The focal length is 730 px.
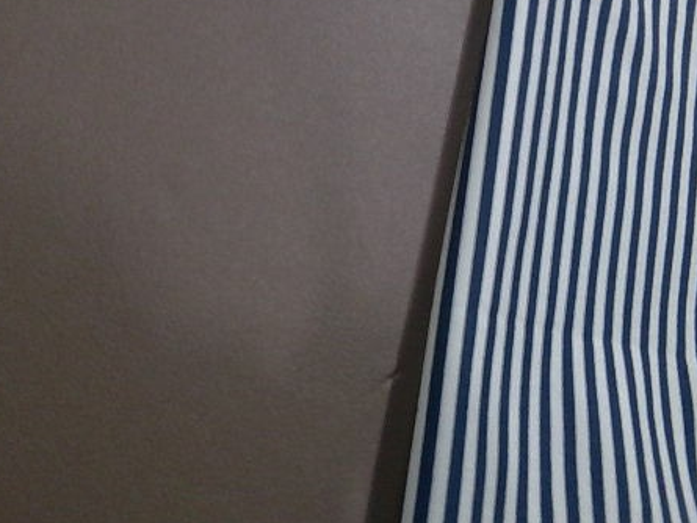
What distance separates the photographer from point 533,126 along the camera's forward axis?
174 millimetres

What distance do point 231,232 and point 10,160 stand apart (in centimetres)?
4.2

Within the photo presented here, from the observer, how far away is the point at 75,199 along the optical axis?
5.54 inches

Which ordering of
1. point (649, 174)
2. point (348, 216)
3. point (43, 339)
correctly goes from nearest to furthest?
1. point (43, 339)
2. point (348, 216)
3. point (649, 174)

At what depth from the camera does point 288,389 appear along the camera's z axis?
15.3cm

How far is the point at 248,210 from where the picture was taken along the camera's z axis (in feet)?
0.498

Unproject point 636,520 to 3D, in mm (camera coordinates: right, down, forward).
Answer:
(69, 62, 172)

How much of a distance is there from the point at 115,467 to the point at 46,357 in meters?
0.024

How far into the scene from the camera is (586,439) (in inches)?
6.70

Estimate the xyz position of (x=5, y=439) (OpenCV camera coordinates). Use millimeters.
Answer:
(-60, 31, 135)

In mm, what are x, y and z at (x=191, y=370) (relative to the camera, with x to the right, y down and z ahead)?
(-30, 21, 146)

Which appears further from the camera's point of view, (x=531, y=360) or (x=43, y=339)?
(x=531, y=360)

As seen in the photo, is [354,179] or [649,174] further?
[649,174]

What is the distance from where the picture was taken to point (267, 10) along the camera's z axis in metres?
0.155

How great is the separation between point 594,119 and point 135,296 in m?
0.117

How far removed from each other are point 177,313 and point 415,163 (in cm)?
6.2

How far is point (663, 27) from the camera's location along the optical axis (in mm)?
190

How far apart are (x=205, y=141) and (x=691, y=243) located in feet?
0.422

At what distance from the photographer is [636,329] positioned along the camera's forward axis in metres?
0.182

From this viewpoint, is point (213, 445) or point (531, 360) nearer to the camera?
point (213, 445)

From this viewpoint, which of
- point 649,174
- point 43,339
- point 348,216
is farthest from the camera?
point 649,174

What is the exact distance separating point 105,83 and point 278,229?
44 millimetres

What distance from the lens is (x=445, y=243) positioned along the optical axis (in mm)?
166
